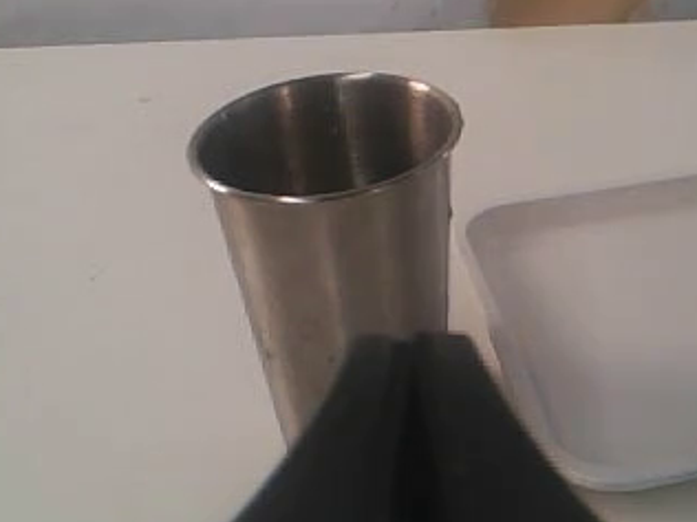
Query: Could you work out the distance between the point at (142, 177) and the point at (378, 62) in cm? Digits only.
Result: 17.8
Query: the point at (142, 177) or the point at (378, 62) nearer to camera
Result: point at (142, 177)
Query: From the point at (585, 131), how far is the point at (468, 258) in cm? Digits only.
Result: 14.5
Query: Roughly how far is the point at (605, 84) from the point at (658, 3) in the actual scene in cm? Digits only.
Result: 13.9
